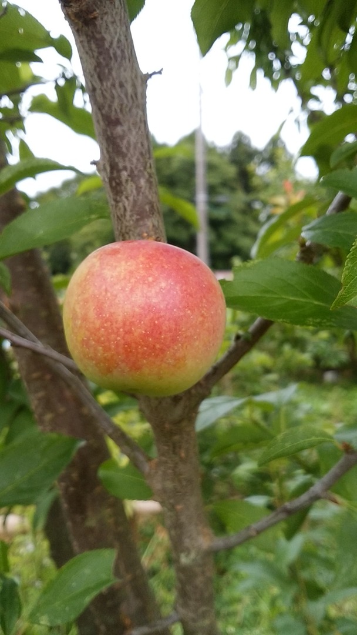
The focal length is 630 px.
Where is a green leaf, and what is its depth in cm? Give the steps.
Location: (232, 403)
Edge pixels: (198, 415), (295, 388)
Span in pixels = √((295 - 198)² + (415 - 388)²) = 101 px
Real span ≈ 6.7 cm
Distance = focal length · real span / span in pixels = 630 · 6.7 / 101 = 41.8 cm
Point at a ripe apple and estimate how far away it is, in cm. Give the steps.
Location: (143, 317)
Edge pixels: (66, 294), (221, 340)
Span in pixels = √((221 - 66)² + (340 - 294)²) = 162 px
Real span ≈ 6.9 cm
Distance = focal length · real span / span in pixels = 630 · 6.9 / 162 = 26.8 cm
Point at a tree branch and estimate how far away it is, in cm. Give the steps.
Location: (262, 323)
Edge pixels: (199, 395), (346, 196)
Span in pixels = √((346 - 199)² + (395 - 196)²) = 247 px
Real span ≈ 12.4 cm
Distance = focal length · real span / span in pixels = 630 · 12.4 / 247 = 31.6 cm
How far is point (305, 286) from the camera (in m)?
0.291
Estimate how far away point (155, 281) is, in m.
0.270
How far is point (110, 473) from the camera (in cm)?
35.9
